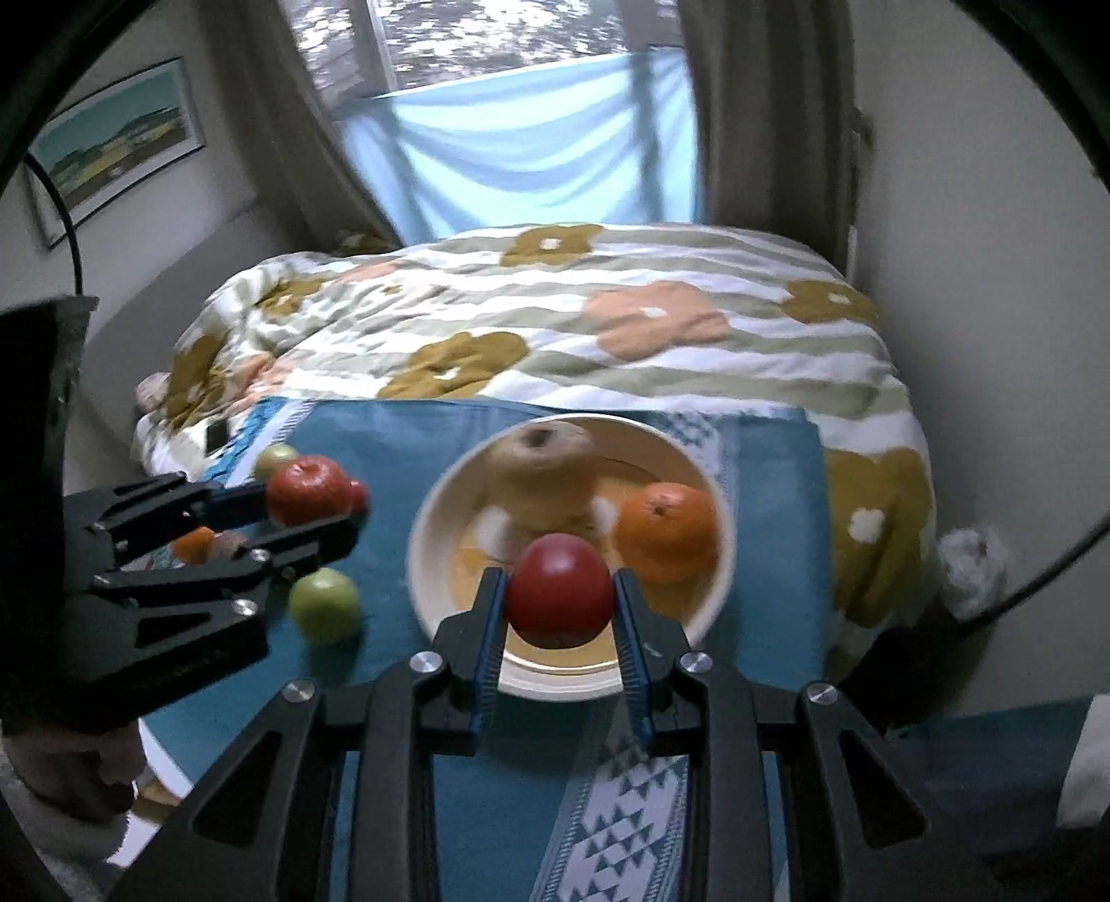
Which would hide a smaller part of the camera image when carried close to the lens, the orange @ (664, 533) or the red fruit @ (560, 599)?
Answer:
the red fruit
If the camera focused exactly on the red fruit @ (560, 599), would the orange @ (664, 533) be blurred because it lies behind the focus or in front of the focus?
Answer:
behind the focus
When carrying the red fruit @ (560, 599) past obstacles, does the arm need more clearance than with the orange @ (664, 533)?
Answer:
no
